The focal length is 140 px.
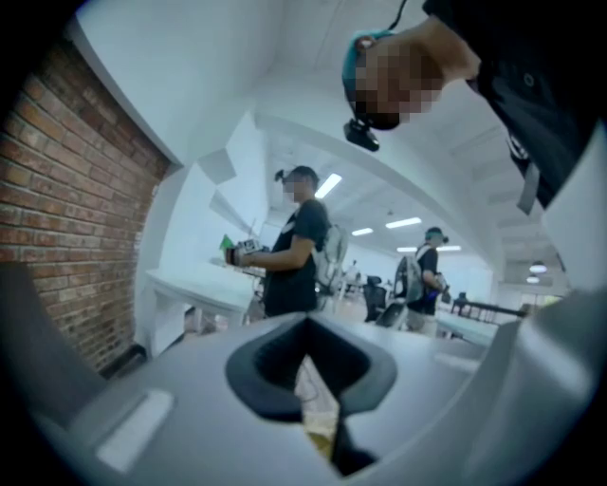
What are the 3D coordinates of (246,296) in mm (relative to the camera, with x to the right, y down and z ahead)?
(-329, 296, 735)

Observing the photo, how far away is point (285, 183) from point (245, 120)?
2.055 feet

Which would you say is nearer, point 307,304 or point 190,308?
point 307,304

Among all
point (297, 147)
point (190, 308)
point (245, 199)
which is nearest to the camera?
point (190, 308)

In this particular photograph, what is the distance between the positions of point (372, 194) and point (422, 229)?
233.7cm

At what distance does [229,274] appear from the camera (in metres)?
1.098

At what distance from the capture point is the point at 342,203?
13.271 feet

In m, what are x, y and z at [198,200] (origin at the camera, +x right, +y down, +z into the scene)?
(-0.763, -0.307, 0.862)

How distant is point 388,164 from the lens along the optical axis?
3.713 feet

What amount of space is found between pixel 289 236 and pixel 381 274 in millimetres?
5632

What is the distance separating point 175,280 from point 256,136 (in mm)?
1334

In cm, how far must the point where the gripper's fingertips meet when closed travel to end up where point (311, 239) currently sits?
54.0

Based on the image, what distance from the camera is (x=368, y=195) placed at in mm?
3215

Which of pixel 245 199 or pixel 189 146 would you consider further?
pixel 245 199

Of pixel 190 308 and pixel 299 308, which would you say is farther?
pixel 190 308

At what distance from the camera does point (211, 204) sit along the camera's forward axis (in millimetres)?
1429

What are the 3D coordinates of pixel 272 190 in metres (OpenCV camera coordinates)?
(-1.014, -1.662, 4.229)

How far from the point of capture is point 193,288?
0.581 metres

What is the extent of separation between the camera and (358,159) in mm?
1183

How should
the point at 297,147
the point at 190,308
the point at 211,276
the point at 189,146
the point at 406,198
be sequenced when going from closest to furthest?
the point at 189,146 < the point at 211,276 < the point at 190,308 < the point at 297,147 < the point at 406,198

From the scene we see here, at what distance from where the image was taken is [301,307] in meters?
0.659

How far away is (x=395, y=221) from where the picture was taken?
3.891 meters

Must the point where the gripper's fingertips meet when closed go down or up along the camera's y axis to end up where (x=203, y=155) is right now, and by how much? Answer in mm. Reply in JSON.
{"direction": "up", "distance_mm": 593}

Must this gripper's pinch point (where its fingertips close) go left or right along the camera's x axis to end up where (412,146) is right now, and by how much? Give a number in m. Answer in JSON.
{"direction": "right", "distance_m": 1.259}

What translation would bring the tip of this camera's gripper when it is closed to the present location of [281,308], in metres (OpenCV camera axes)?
(-0.125, 0.266, 0.546)

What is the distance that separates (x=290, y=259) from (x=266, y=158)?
9.121 ft

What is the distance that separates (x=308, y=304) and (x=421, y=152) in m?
2.140
